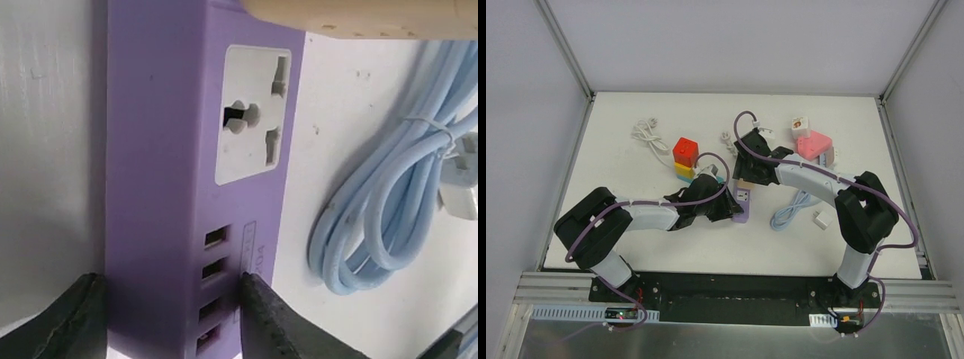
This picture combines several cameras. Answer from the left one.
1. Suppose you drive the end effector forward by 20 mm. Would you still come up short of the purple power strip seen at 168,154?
Nope.
